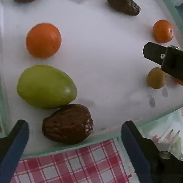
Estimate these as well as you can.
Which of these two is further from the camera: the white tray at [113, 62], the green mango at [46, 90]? It's the white tray.
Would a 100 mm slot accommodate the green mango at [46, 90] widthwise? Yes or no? yes
